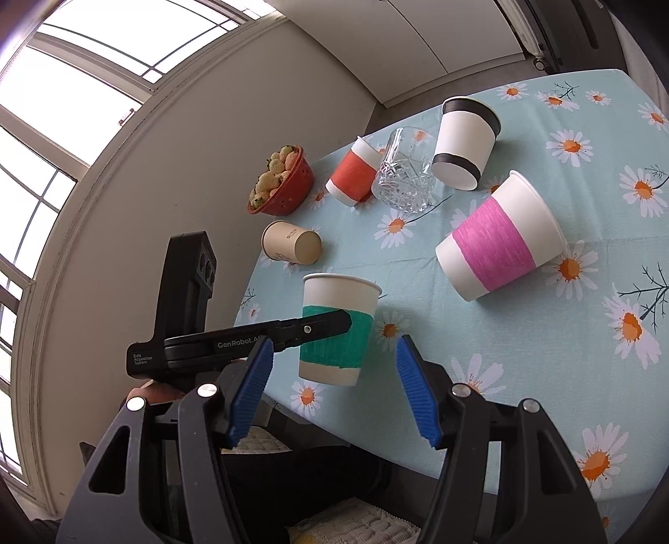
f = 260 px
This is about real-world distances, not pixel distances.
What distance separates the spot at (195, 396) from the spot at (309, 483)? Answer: Roughly 43 cm in a straight line.
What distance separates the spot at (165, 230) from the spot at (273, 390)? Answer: Roughly 61 cm in a straight line.
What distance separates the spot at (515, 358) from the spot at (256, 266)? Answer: Roughly 52 cm in a straight line.
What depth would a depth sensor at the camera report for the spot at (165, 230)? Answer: Roughly 65 cm.
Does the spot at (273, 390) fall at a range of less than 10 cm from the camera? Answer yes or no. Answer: no
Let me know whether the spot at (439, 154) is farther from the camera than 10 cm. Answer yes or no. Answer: yes
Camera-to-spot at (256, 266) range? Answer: Its depth is about 56 cm.
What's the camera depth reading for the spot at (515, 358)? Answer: That's 15 cm.
